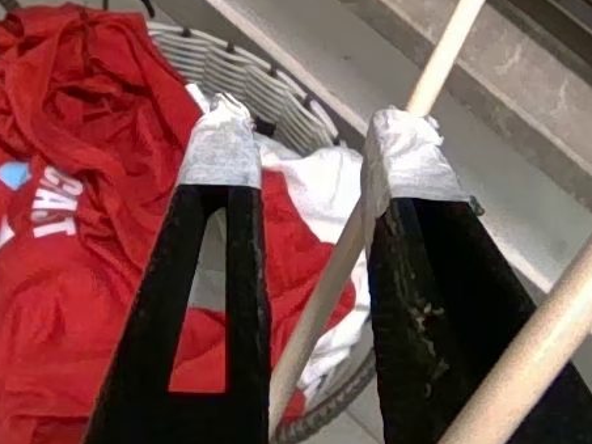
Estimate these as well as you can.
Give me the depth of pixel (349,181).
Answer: 62.8 centimeters
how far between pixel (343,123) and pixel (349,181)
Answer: 38.7 centimeters
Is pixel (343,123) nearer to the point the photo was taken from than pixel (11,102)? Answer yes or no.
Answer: No
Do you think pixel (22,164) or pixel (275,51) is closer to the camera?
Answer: Pixel (22,164)
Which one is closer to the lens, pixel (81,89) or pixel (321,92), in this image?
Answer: Pixel (81,89)
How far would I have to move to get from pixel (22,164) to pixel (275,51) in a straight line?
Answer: 52.1 centimeters
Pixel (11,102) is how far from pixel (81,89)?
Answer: 5.4 centimeters
